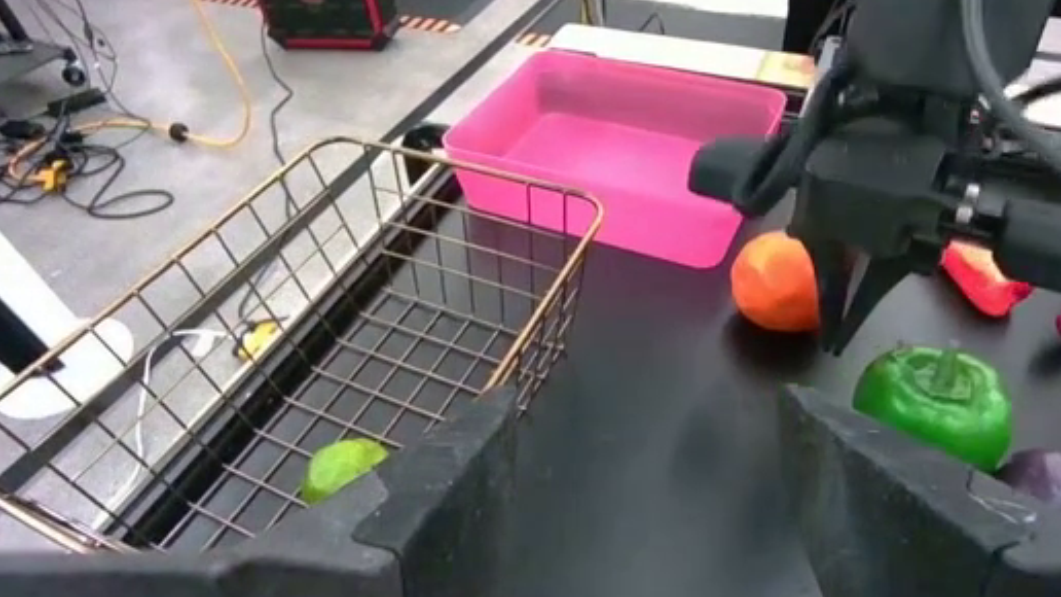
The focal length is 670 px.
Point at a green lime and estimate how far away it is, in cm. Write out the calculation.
Position in the image: (348, 458)
Edges: (300, 488), (373, 442)
Apparent size = sqrt((373 - 300)^2 + (488 - 442)^2) = 86 px
Actual size: about 4.6 cm
Distance = focal length * actual size / apparent size = 670 * 4.6 / 86 = 35.8 cm
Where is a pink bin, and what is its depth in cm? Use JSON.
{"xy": [595, 124], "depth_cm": 67.9}
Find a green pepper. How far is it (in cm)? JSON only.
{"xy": [928, 390], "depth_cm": 34.4}
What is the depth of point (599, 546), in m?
0.379
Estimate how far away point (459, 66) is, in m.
2.685
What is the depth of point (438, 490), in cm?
7.0
